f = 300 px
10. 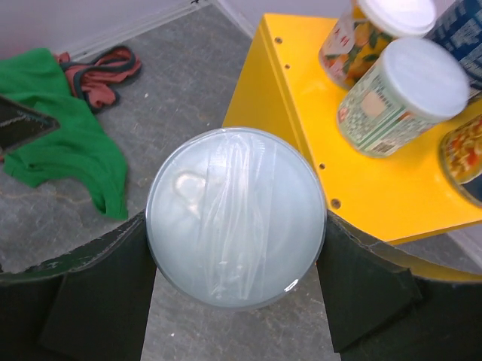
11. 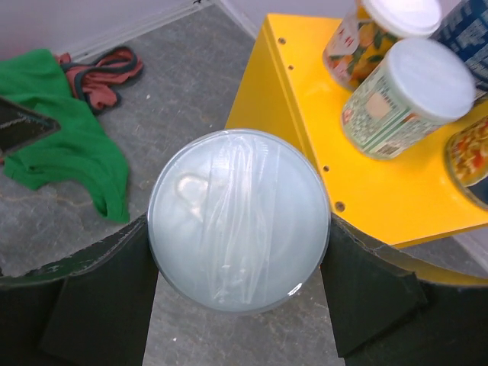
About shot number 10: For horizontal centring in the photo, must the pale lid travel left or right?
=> Left
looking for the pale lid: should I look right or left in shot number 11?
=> Right
